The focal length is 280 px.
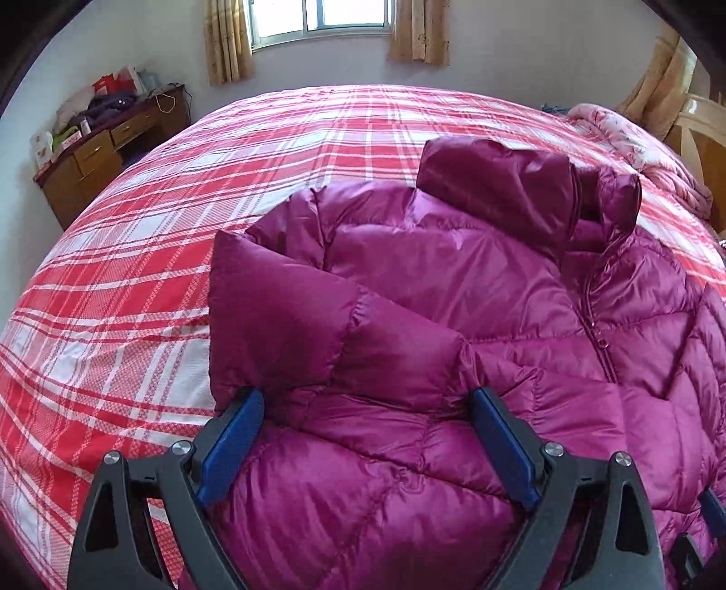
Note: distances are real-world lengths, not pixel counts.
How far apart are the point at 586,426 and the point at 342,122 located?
16.88 inches

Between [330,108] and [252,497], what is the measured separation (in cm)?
56.6

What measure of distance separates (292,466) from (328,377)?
0.112ft

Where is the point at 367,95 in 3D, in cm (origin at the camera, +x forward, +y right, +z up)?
(53.1, 0.5, 52.4)

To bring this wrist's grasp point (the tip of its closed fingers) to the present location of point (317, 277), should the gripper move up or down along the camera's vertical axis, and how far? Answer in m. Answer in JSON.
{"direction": "up", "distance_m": 0.045}

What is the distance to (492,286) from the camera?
0.118m

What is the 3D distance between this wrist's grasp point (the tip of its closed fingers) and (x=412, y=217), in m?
0.085

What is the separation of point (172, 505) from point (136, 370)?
0.100 meters

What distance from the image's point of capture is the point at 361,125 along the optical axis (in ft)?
1.061

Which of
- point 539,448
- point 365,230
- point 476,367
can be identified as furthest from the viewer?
point 365,230

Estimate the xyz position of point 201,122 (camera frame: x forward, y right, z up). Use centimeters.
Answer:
(52.3, -44.5, 50.6)

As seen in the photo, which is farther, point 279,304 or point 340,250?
point 340,250

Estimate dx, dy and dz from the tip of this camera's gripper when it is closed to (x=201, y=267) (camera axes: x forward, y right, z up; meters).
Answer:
(0.020, -0.102, 0.060)

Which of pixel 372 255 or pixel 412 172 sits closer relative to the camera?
pixel 372 255

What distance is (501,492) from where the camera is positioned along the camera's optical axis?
0.069 metres

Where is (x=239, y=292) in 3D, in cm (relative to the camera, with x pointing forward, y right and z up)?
(8.4, -4.1, 0.5)

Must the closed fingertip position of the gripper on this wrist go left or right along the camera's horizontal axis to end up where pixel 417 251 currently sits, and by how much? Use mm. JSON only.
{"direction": "right", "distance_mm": 23}

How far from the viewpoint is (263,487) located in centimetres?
7.2

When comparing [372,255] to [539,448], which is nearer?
[539,448]

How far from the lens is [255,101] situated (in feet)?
2.020

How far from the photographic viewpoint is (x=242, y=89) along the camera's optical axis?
1.207 meters

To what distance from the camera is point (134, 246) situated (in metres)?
0.173

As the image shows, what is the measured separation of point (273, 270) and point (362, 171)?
0.559ft

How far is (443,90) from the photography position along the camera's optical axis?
68.6 centimetres

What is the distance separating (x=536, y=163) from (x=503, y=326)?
103mm

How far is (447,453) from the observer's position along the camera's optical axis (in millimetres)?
83

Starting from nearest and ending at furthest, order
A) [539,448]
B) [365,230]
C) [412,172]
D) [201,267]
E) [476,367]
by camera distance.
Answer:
[539,448] → [476,367] → [365,230] → [201,267] → [412,172]
